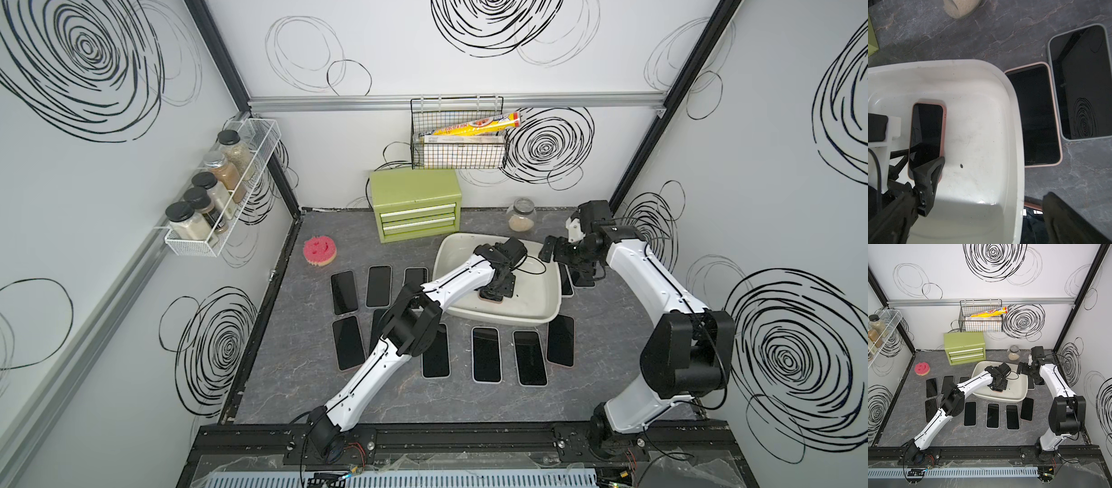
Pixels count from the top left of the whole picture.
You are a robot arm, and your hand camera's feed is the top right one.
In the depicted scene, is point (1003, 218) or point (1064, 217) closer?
point (1064, 217)

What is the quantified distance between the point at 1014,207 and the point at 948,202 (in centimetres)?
15.3

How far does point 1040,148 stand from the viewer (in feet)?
0.740

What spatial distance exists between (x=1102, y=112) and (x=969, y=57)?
226 millimetres

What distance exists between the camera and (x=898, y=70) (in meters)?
0.187

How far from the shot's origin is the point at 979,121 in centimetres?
24.8

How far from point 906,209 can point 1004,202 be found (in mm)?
190

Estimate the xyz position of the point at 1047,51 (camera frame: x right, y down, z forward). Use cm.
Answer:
(8.9, -10.3, 22.1)

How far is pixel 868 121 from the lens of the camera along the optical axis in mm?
152

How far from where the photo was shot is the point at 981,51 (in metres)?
0.248

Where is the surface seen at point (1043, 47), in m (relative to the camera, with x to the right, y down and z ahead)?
(0.086, -0.112, 0.229)

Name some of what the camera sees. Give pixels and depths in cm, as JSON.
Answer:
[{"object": "shallow white plastic storage box", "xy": [1016, 126], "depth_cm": 16.2}, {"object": "grey veined worktop", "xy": [1103, 179], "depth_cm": 21.8}]

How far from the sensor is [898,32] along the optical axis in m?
0.282

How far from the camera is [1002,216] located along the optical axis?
235mm

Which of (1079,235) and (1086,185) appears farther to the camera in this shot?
(1086,185)

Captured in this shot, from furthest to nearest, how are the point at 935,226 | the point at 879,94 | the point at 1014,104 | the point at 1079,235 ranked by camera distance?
1. the point at 879,94
2. the point at 935,226
3. the point at 1014,104
4. the point at 1079,235

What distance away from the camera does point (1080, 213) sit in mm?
224

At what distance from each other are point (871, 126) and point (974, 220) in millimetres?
220
